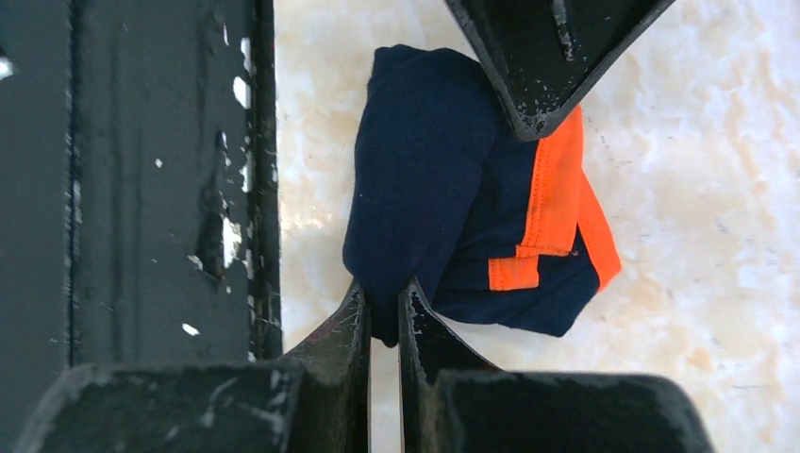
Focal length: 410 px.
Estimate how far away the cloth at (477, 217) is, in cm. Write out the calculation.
Physical span ≈ 10.4 cm
Edge pixels: (466, 56), (485, 323)
Span in pixels = sqrt((485 - 466)^2 + (323 - 56)^2) = 268 px
Distance = focal length * physical span / span in pixels = 410 * 10.4 / 268 = 15.9 cm
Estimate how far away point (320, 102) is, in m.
0.17
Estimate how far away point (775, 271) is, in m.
0.23
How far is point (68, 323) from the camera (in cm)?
14.1
